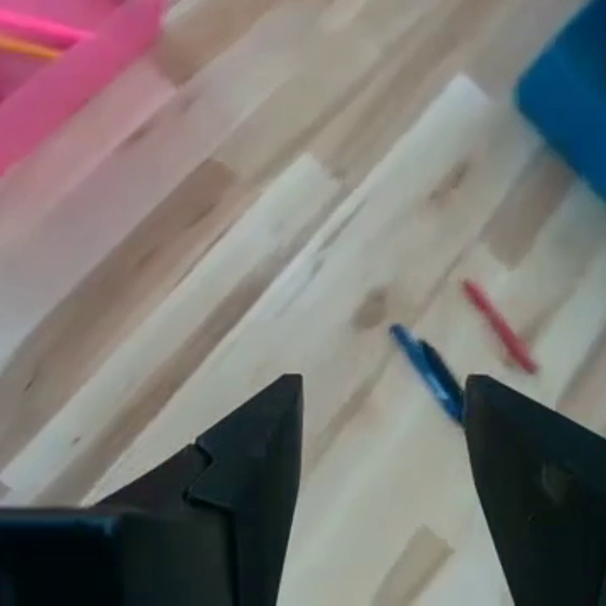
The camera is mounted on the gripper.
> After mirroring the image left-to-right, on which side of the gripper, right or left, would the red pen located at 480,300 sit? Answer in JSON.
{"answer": "left"}
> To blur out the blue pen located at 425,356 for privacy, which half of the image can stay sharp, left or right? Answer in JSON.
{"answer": "left"}
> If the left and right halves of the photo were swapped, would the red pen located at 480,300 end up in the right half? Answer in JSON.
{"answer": "no"}
